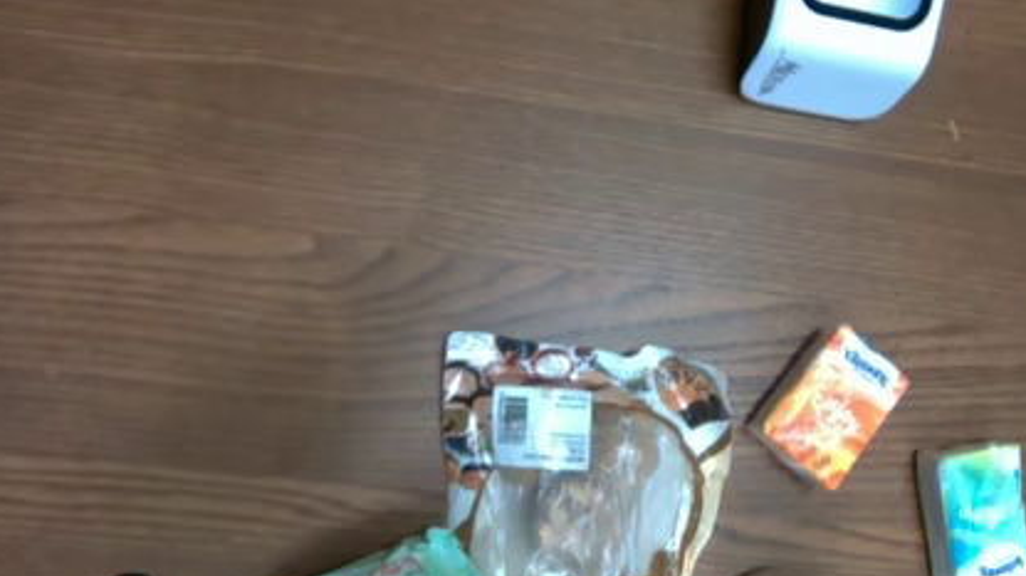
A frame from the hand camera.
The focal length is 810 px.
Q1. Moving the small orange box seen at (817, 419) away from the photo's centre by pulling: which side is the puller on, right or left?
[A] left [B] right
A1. B

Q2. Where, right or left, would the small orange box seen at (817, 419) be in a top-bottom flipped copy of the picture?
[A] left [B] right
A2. B

